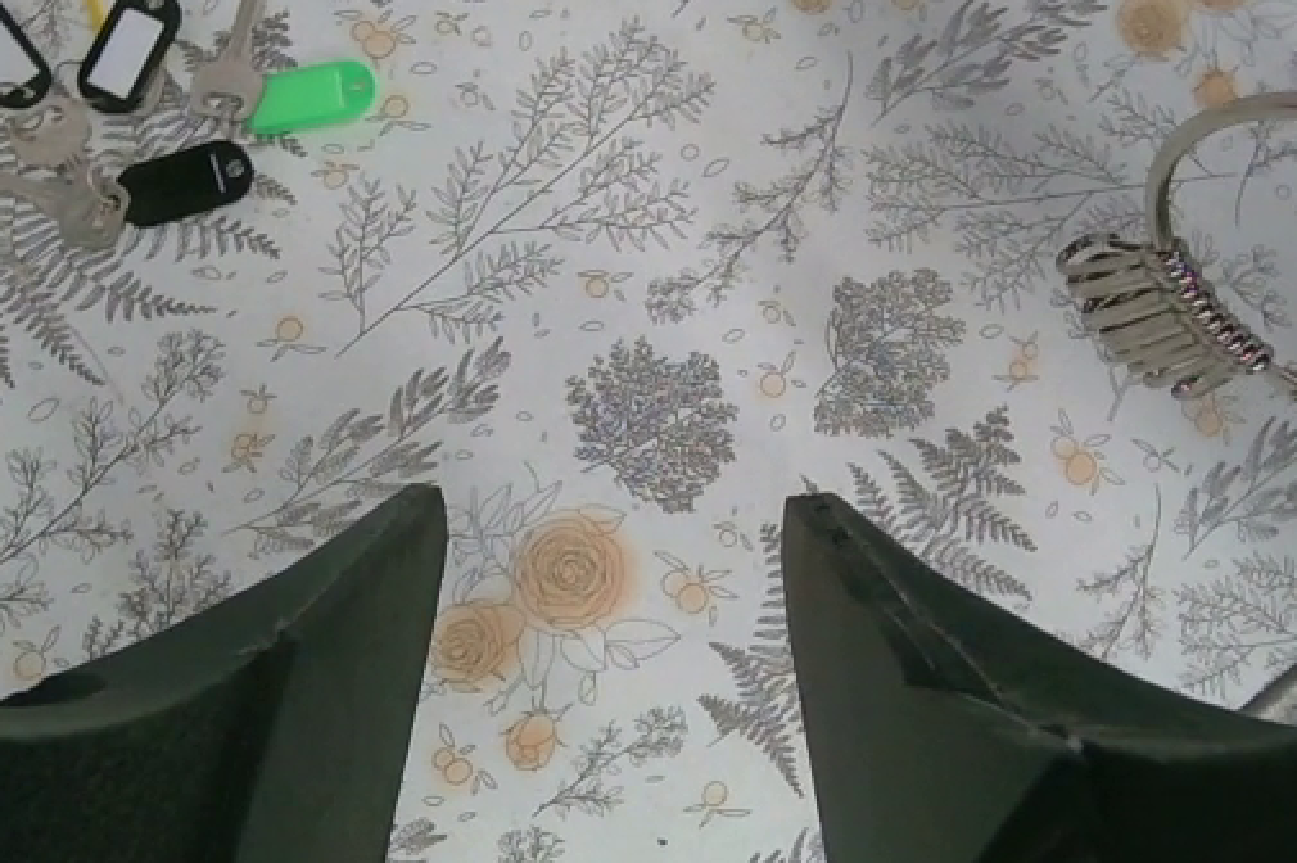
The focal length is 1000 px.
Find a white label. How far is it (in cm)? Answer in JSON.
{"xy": [132, 39], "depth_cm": 33.9}
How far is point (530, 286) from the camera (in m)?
0.353
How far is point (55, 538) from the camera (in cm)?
32.2
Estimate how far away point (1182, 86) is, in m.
0.400
